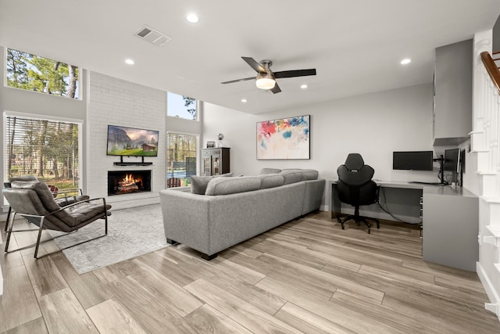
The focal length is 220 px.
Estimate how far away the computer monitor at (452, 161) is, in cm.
303.1
